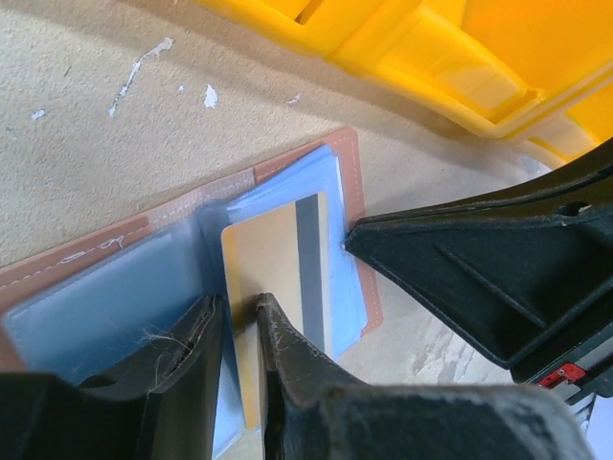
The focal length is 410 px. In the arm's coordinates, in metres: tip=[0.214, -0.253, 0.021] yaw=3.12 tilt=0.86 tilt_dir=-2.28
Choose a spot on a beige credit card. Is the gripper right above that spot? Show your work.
Beige credit card: pixel (278, 243)
Going straight down, the gripper lands at: (233, 300)
Error right in the picture ~ 0.022 m
Error up in the picture ~ 0.018 m
Picture right, in the arm's axes = (cos(yaw), sin(yaw)) = (cos(3.12), sin(3.12)) = (-1.000, 0.022)
Picture up, in the arm's axes = (-sin(yaw), cos(yaw)) = (-0.022, -1.000)
Move = error right * picture right + error up * picture up = 0.022 * (-1.000, 0.022) + 0.018 * (-0.022, -1.000) = (-0.022, -0.018) m
New position = tip + move = (0.214, -0.253) + (-0.022, -0.018) = (0.192, -0.271) m
Distance to move = sqrt((-0.022)**2 + (-0.018)**2) = 0.028 m
Lined up (within 0.02 m)? 0.028 >= 0.02, so no
